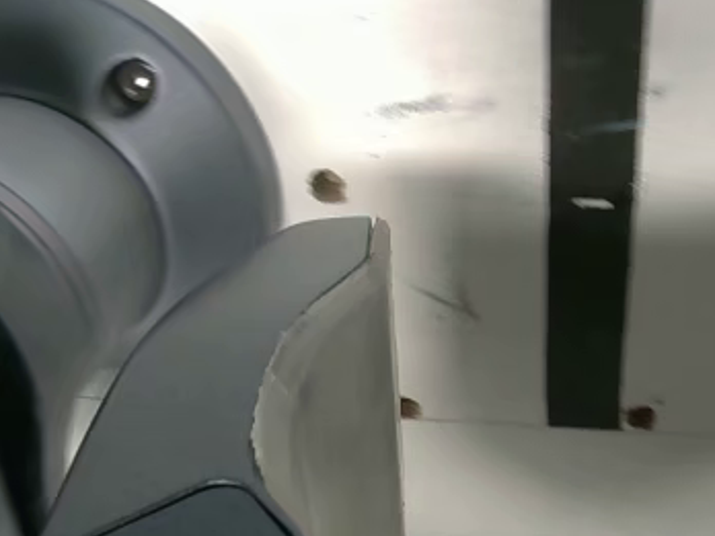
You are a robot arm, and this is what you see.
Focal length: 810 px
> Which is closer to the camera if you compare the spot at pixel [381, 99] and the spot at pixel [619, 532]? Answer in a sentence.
Weighing the spot at pixel [381, 99] against the spot at pixel [619, 532] for camera distance, the nearer is the spot at pixel [381, 99].
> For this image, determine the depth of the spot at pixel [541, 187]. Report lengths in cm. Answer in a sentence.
Measured from the camera, the spot at pixel [541, 187] is 18.4 centimetres away.
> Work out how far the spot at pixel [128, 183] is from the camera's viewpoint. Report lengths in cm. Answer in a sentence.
From where the picture was taken, the spot at pixel [128, 183] is about 17.6 centimetres away.
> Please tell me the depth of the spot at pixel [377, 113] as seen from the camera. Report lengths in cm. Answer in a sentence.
Looking through the camera, the spot at pixel [377, 113] is about 18.3 centimetres away.
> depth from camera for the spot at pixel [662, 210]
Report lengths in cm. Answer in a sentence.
The spot at pixel [662, 210] has a depth from the camera of 18.1 centimetres.
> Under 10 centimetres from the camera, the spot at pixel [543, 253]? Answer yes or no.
no
